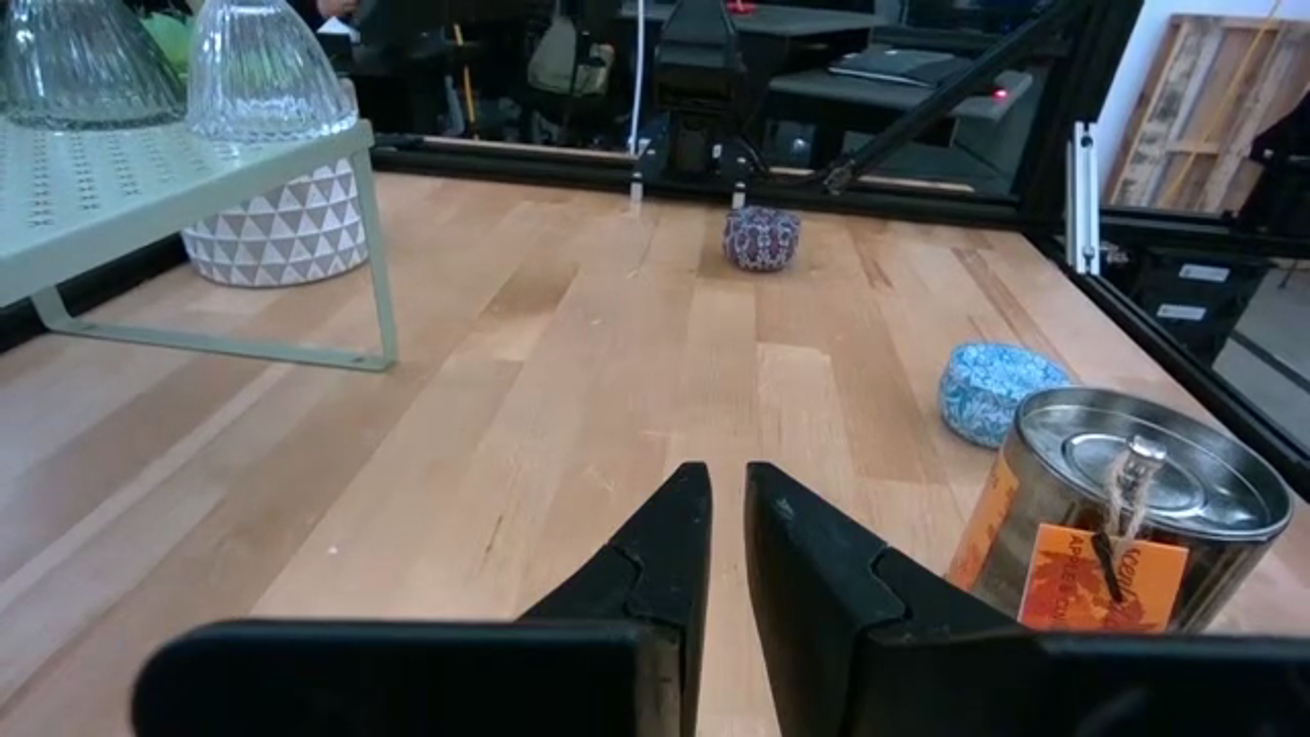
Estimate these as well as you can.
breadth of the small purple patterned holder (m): 0.06
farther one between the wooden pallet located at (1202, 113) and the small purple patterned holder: wooden pallet
